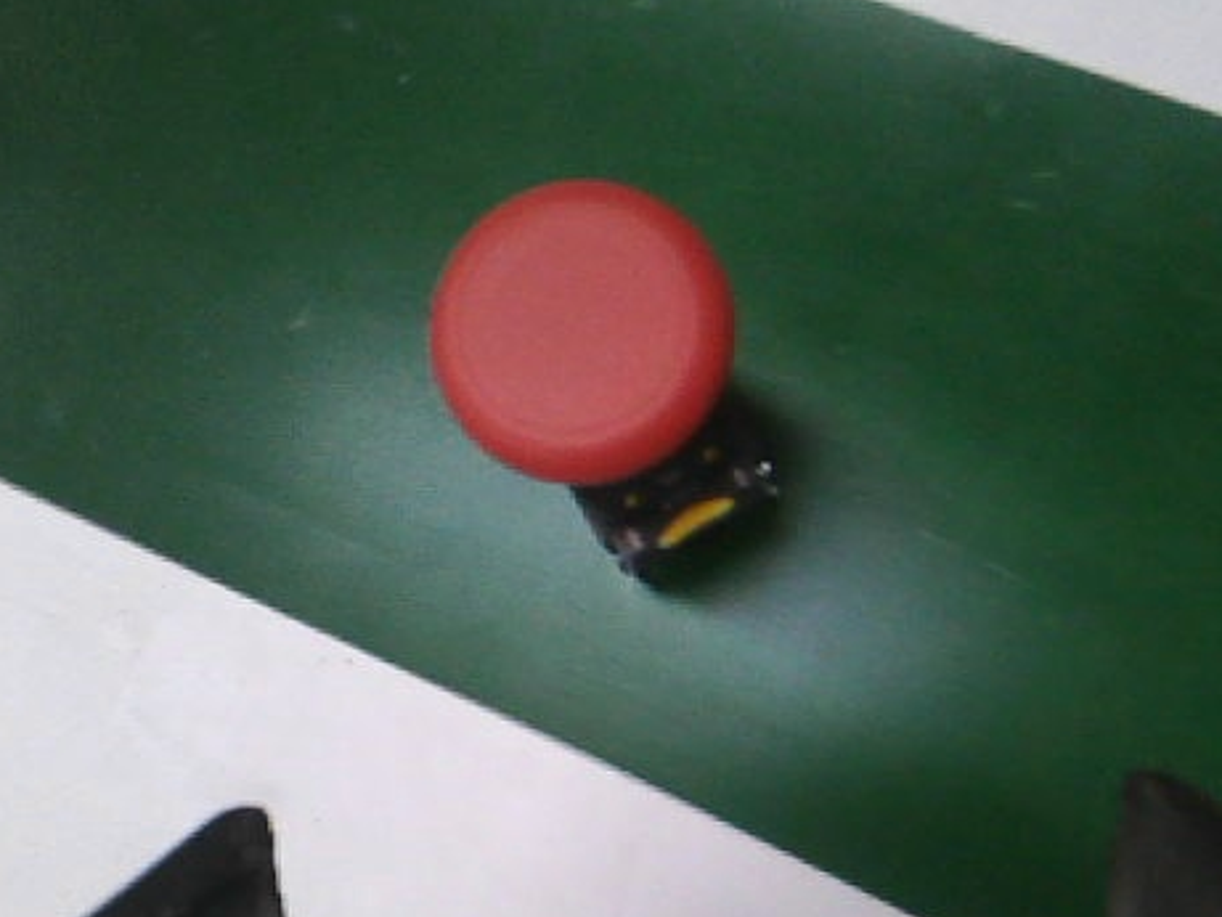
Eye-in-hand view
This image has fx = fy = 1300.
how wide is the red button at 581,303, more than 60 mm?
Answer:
No
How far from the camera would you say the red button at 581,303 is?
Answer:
Roughly 164 mm
